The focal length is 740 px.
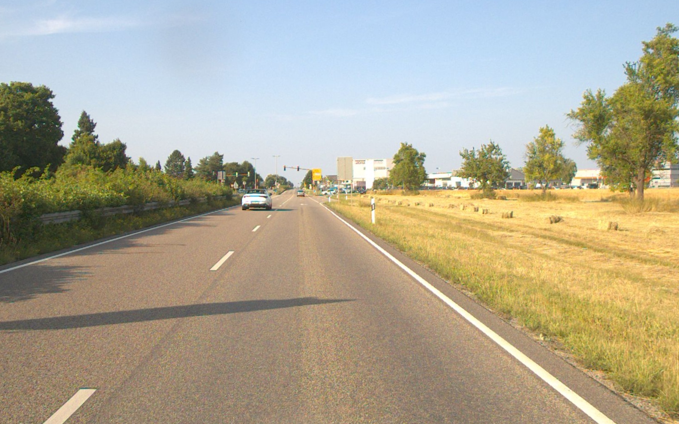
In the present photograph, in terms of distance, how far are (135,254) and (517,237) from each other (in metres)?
15.5

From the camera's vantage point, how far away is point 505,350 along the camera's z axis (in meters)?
7.21

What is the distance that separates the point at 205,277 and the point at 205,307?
3.19 m

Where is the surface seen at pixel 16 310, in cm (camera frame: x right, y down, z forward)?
(-394, 115, 900)

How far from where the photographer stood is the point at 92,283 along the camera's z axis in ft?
37.4

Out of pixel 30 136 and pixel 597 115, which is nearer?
pixel 597 115

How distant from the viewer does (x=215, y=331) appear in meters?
7.82

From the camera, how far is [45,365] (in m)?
6.24

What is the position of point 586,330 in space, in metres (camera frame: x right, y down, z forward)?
(2.70, 1.23, 8.25)

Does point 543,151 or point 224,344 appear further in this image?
point 543,151

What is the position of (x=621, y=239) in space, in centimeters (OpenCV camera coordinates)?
(934, 87, 2498)

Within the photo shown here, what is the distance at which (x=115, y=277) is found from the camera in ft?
40.3

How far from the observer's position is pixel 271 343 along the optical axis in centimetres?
734

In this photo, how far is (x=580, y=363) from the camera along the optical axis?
6.92 m

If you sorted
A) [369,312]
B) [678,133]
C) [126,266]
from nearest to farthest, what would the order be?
[369,312]
[126,266]
[678,133]

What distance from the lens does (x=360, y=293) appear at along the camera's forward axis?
10882 mm

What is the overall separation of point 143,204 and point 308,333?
22.1 meters

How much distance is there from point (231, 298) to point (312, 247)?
28.2 feet

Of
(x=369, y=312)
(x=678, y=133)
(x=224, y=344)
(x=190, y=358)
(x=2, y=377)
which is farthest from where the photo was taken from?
(x=678, y=133)

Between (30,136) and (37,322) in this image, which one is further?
(30,136)

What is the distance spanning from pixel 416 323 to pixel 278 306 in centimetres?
200

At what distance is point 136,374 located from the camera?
5990 mm

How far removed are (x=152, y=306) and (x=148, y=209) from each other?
2262cm
